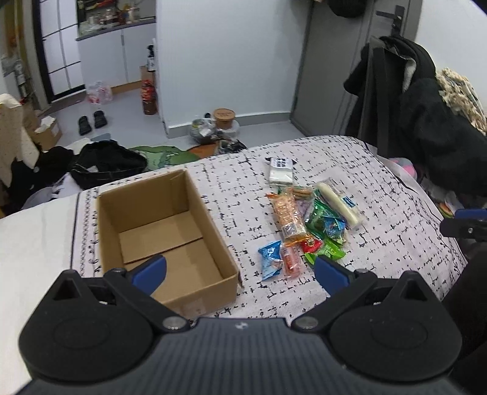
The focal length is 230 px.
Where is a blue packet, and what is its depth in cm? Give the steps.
Location: (271, 257)
Endpoints: (262, 261), (281, 259)
Apparent span = sqrt((281 - 262)^2 + (261 - 259)^2) = 19 px
Physical span ≈ 2.9 cm
Depth = focal length * physical span / apparent span = 230 * 2.9 / 19 = 35.1 cm
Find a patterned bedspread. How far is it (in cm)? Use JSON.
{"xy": [399, 238], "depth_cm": 38.1}
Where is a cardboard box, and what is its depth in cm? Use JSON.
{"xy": [161, 214], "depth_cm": 39.1}
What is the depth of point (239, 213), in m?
0.430
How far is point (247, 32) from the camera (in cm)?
107.8
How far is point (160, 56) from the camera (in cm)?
104.5
